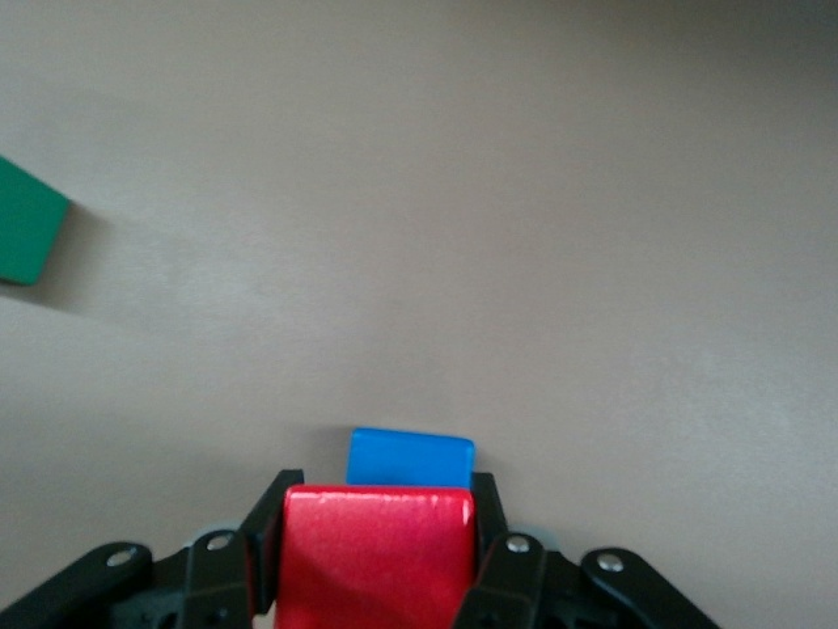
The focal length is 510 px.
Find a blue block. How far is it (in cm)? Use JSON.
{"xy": [385, 457], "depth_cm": 19.9}
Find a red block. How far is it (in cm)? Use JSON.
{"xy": [376, 557], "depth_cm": 12.8}
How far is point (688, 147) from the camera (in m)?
0.28
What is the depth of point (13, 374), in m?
0.24
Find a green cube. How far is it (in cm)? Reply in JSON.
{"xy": [33, 210], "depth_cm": 23.9}
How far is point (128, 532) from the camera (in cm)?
23.3
